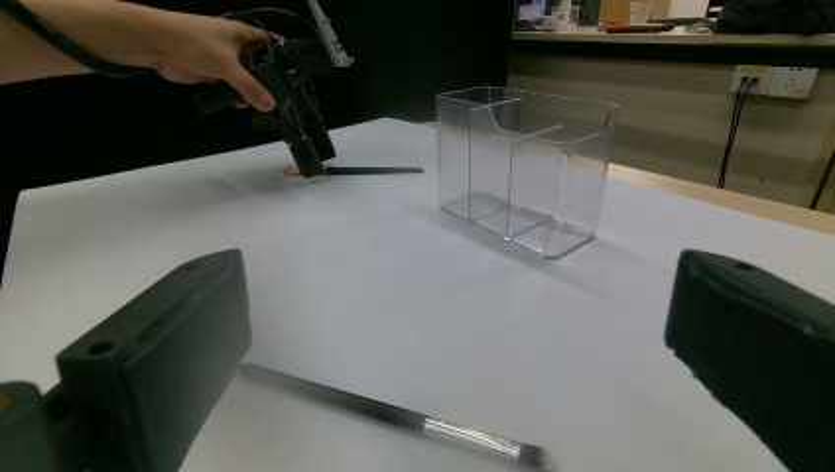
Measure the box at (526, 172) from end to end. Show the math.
Real size ≈ 12.8 cm
Opposite edges: (441, 160), (602, 183)
Size in the image = √((602 − 441)² + (183 − 160)²) = 163 px
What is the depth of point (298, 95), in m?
0.46
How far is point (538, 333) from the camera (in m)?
0.24
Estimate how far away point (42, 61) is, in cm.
33.0
